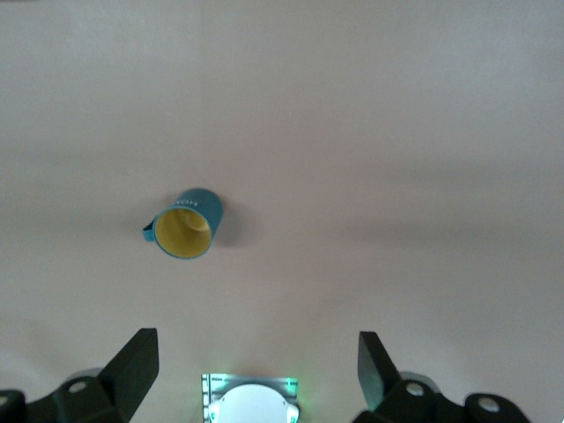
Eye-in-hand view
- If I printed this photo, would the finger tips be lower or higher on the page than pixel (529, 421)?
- higher
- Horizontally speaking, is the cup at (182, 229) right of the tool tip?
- no
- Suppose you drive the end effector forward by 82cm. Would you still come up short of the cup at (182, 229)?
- no
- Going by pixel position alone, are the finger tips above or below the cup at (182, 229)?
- below
